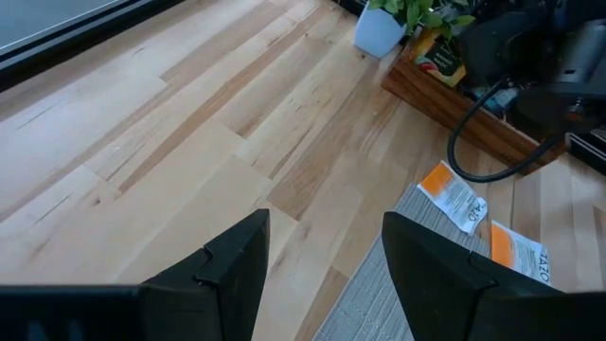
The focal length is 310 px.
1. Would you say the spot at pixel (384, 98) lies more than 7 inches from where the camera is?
yes
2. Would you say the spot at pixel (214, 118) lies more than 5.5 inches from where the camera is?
yes
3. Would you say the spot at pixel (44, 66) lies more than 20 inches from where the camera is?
no
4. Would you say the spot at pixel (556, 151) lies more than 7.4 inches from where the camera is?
yes
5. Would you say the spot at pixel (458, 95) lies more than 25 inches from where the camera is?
no
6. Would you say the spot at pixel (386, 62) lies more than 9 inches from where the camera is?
yes
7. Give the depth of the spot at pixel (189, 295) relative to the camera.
around 1.7 inches
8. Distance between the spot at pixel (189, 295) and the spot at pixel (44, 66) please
around 13.7 inches
